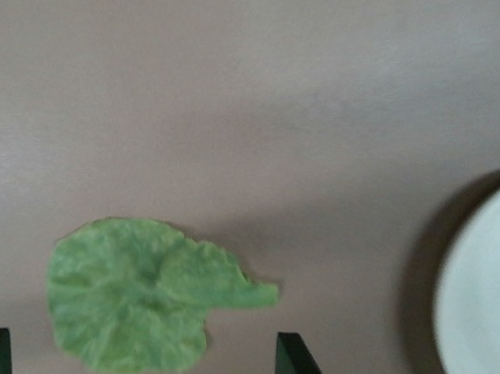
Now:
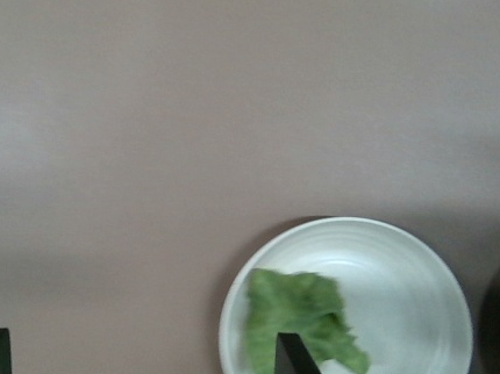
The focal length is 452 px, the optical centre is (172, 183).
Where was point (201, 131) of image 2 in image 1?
[332, 107]
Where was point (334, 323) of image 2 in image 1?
out of view
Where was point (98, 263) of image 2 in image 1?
[247, 310]
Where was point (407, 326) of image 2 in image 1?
out of view
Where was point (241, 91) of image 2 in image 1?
[368, 40]
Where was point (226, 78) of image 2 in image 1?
[344, 29]
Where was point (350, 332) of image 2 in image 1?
out of view
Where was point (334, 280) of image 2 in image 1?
out of view
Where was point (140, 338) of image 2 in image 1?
out of view
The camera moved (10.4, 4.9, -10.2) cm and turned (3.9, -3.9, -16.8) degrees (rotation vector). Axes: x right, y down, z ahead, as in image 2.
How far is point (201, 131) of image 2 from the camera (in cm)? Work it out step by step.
In image 1: (332, 107)
Lens distortion: small
With the camera's turn undone = (332, 107) rotated by (-3.9, 3.9, 16.8) degrees = (377, 191)
Disparity in x = 377 - 201 = 176 px
Pixels from centre = 377 - 172 = 205 px
Depth = (focal length * move right - pixels from centre * move ahead) / disparity = (452 * 10.4 - 205 * (-10.2)) / 176 = (4700.8 - (-2091)) / 176 = 6791.8 / 176 = 38.6 cm
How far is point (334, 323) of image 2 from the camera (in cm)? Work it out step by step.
In image 1: out of view, so can't triangulate
Depth by eye ~ 35.4 cm
